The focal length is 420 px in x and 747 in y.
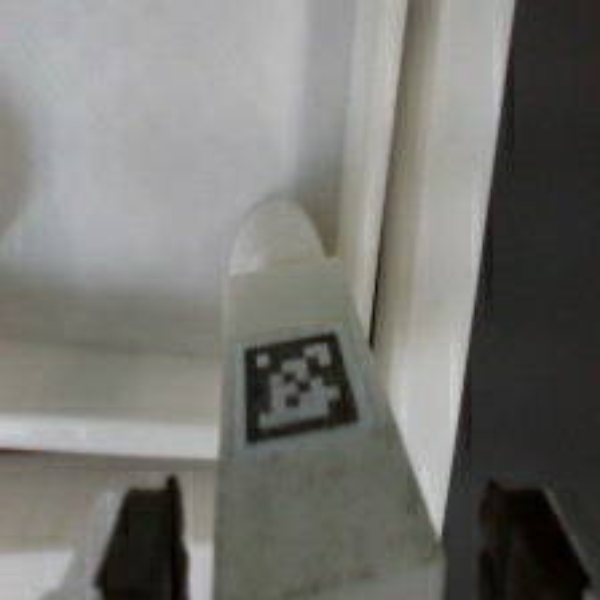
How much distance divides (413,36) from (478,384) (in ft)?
0.308

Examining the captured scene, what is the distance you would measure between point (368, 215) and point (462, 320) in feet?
0.118

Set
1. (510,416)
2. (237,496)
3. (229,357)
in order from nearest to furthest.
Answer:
(237,496) → (229,357) → (510,416)

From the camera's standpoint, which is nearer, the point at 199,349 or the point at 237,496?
the point at 237,496

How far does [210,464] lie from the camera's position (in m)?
0.152

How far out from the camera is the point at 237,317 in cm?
10.1

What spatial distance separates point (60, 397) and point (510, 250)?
0.525ft

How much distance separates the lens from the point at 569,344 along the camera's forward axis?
0.177 meters

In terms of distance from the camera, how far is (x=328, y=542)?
0.062 m

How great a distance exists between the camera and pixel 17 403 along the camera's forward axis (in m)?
0.127

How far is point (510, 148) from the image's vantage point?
0.154 metres

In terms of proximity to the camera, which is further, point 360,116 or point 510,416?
point 510,416

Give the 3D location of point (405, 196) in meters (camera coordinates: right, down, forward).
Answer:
(0.030, -0.016, 0.125)

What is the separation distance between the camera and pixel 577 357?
17.9 cm

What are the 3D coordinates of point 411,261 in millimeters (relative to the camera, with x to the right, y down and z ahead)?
(32, -6, 126)

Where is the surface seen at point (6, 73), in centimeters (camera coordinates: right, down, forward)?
(-8.7, -3.7, 12.4)

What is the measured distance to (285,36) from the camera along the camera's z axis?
13.2cm

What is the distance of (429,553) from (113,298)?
12.0cm

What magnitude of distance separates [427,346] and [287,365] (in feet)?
0.198

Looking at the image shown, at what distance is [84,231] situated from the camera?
0.138 meters

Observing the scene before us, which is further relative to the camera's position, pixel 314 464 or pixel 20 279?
pixel 20 279

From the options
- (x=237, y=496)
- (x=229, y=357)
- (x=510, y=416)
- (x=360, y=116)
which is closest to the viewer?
(x=237, y=496)

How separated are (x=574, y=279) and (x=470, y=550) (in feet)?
0.264
